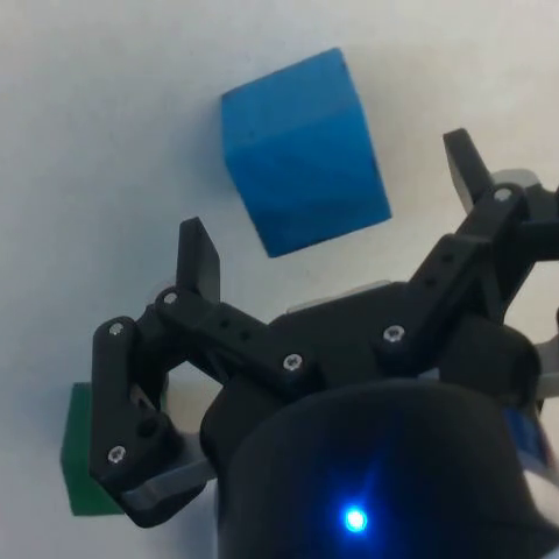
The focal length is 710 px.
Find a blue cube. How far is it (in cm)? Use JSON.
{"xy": [299, 157], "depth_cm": 23.9}
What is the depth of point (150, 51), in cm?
26.7
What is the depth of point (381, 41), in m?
0.267
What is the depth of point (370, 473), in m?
0.109
